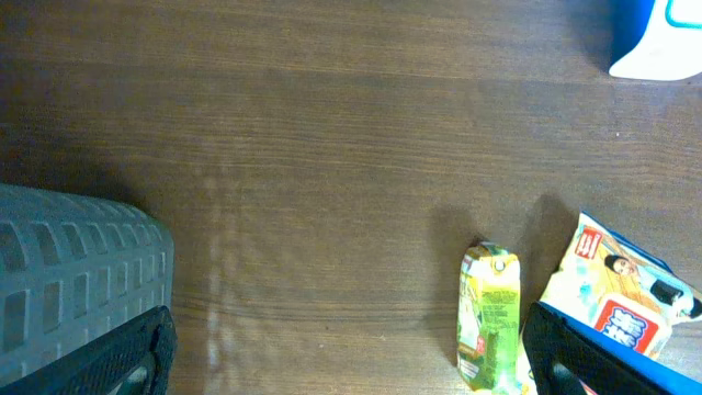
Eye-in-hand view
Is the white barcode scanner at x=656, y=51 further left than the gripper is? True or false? false
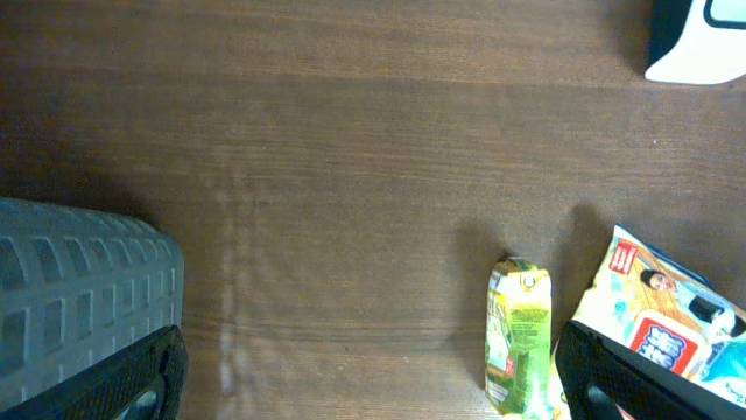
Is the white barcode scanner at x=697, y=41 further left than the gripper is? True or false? false
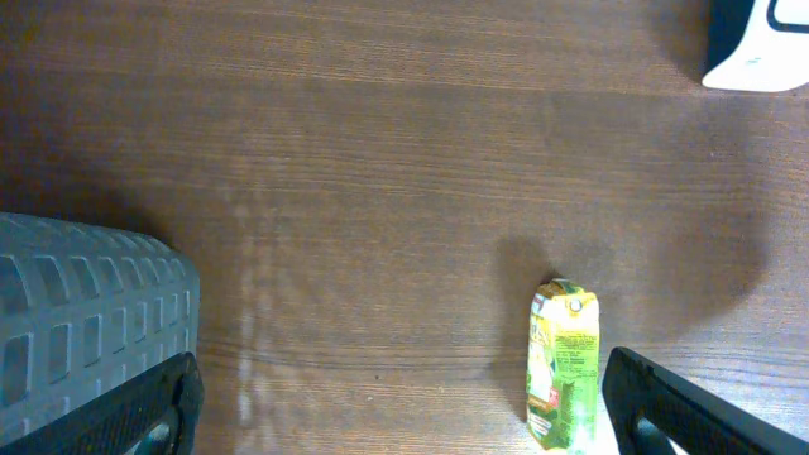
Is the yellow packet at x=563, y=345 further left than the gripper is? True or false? false
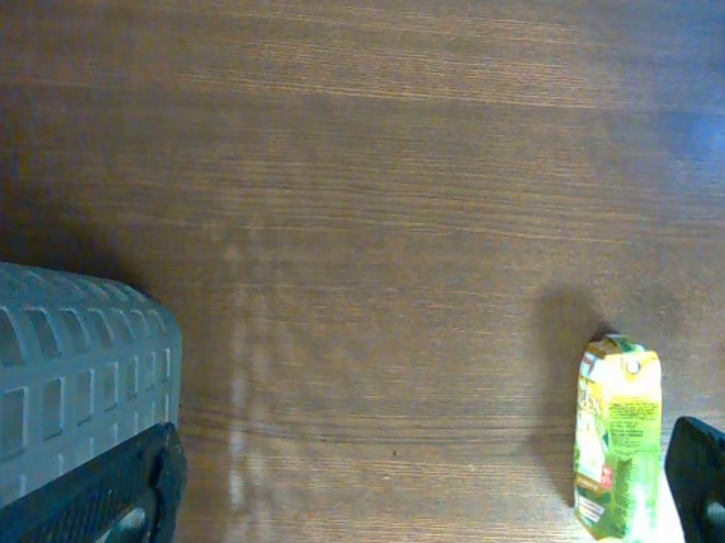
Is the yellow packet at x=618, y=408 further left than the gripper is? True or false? false
